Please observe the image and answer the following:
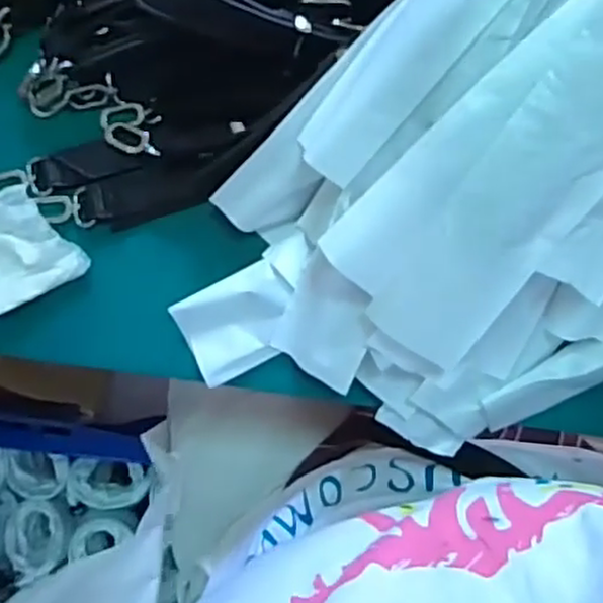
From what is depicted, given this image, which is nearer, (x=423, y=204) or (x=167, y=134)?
(x=423, y=204)

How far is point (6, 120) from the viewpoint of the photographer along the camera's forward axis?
0.47 meters

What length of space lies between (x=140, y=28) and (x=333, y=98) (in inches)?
4.85

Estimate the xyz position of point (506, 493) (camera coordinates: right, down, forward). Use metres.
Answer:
(0.081, 0.076, 0.288)

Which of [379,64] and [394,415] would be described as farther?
[394,415]

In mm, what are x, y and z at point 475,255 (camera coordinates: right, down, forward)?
(90, -24, 367)

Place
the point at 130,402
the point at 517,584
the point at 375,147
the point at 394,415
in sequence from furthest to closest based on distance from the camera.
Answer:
the point at 130,402, the point at 394,415, the point at 375,147, the point at 517,584

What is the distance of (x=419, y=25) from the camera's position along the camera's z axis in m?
0.37

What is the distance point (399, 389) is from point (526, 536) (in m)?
0.18

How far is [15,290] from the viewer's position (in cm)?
45.2

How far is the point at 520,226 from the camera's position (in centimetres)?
35.3

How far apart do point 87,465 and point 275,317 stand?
2.113 feet

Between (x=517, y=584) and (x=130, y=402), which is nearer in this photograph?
(x=517, y=584)

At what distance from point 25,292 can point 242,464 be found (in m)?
0.23

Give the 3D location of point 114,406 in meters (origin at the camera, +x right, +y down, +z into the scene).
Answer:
(-0.292, 0.163, 1.151)

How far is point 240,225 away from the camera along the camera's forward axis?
0.44 meters

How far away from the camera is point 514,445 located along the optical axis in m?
0.49

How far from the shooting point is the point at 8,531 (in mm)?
1006

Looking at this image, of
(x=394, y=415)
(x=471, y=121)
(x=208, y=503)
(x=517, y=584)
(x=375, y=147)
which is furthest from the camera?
(x=208, y=503)

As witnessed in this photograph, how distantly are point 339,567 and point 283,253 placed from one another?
0.686ft

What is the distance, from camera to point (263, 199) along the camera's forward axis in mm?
432

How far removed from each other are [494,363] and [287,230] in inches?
5.87

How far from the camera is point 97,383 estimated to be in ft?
3.76
